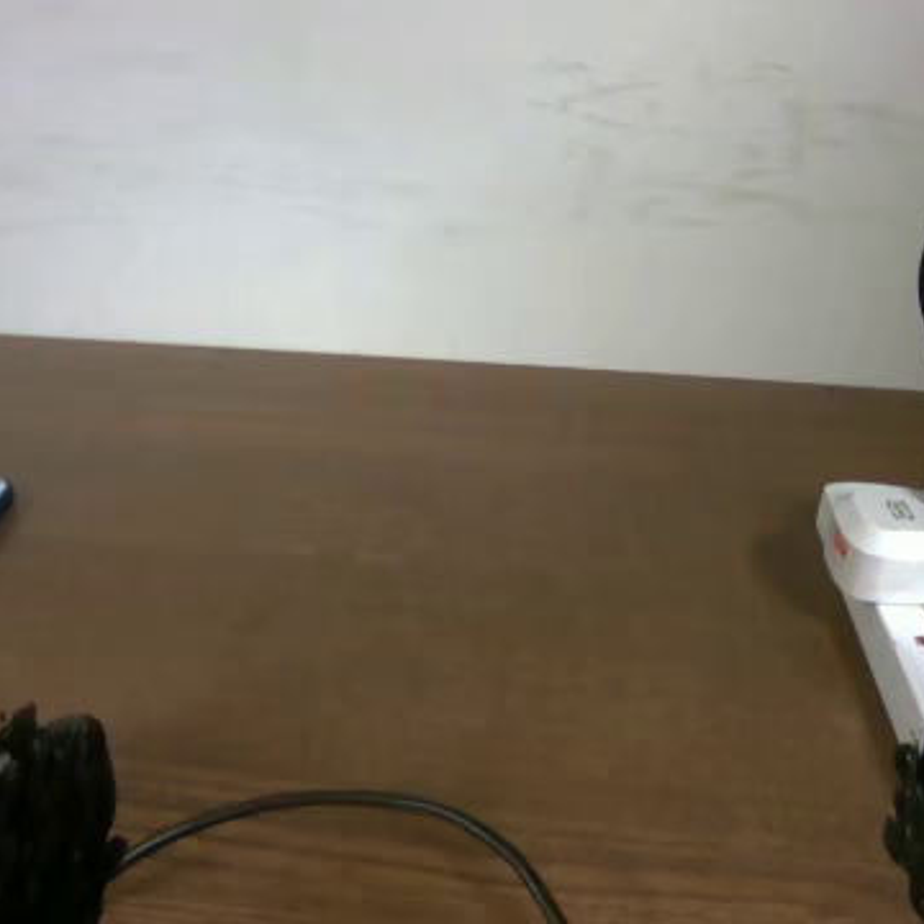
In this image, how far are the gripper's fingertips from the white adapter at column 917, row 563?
Roughly 299 mm
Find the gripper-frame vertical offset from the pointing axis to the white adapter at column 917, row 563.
Down: 110 mm
